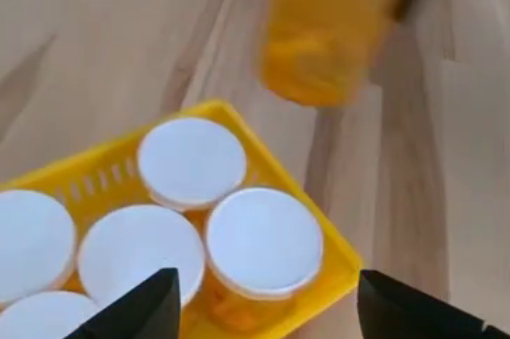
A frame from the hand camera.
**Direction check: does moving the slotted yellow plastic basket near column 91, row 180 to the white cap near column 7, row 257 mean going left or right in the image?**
Left

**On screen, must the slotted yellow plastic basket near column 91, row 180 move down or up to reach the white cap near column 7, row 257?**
Down

